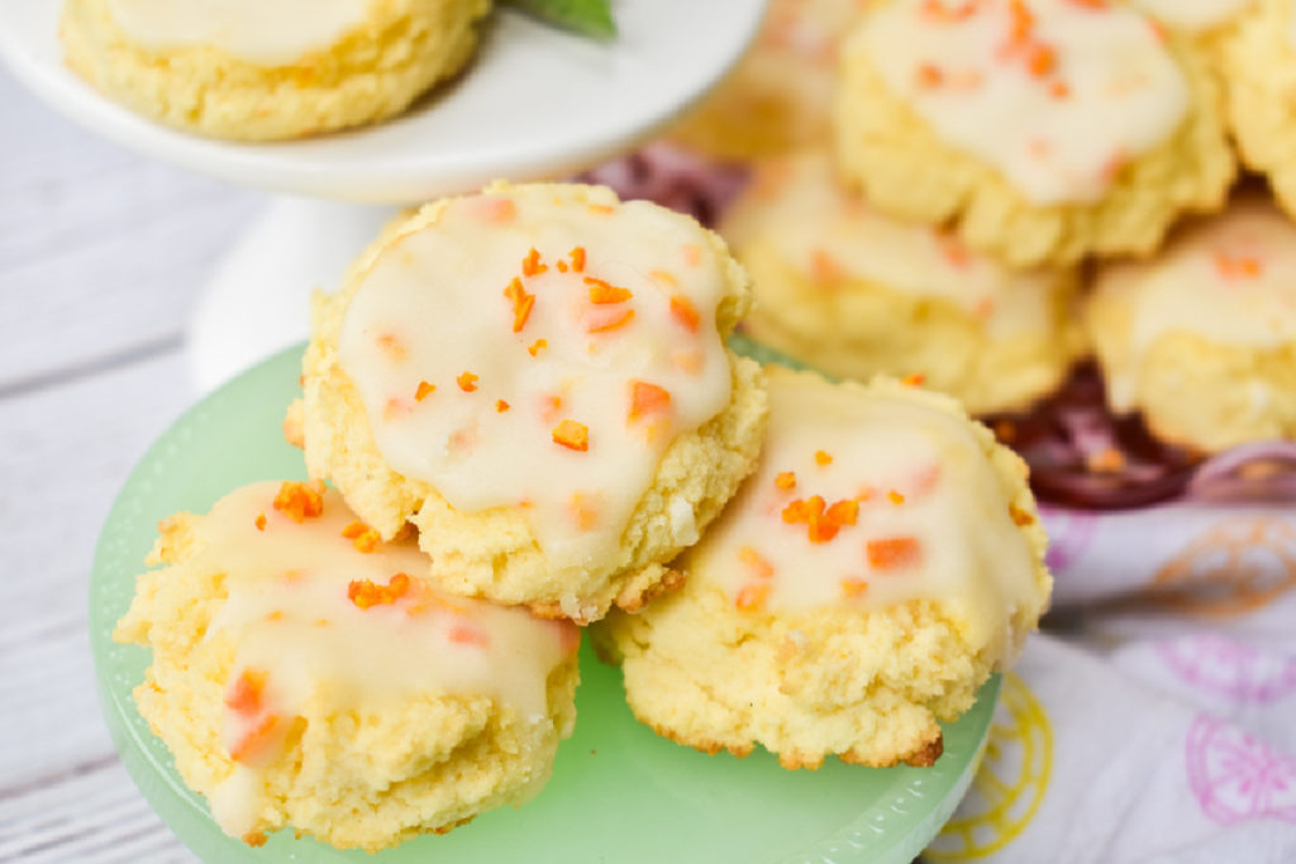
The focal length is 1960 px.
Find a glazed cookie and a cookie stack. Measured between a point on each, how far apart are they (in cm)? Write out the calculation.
Glazed cookie: pixel (332, 678), depth ≈ 24.1 cm
Cookie stack: pixel (565, 521), depth ≈ 24.9 cm
Offset across the image ≈ 3.4 cm
Depth offset = 24.9 - 24.1 = 0.8 cm
Total distance = √(offset across the image² + depth offset²) = √(3.4² + 0.8²) = 3.5 cm
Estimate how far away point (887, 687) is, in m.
0.262
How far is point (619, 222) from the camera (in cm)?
27.9
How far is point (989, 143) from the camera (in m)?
0.345
